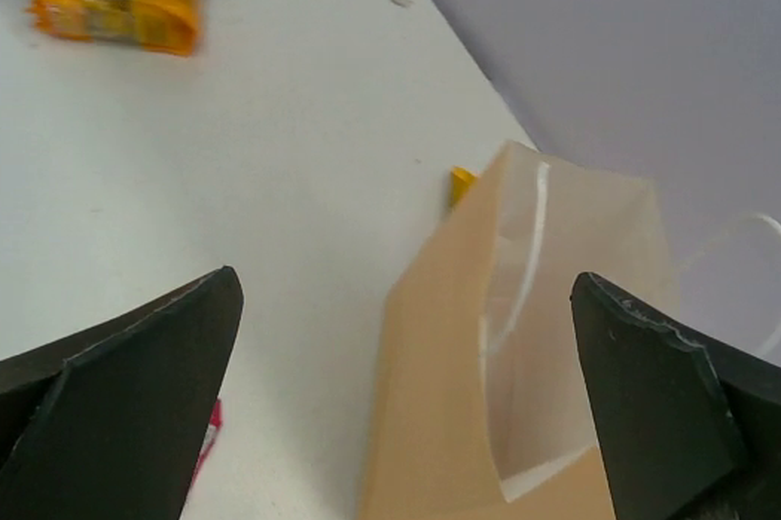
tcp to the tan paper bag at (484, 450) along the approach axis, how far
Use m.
I'd say 0.010 m.
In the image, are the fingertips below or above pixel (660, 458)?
In the image, the fingertips are above pixel (660, 458).
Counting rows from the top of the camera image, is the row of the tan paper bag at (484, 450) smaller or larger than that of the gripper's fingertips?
The row number is larger for the tan paper bag at (484, 450).
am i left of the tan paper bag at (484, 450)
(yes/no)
Yes.
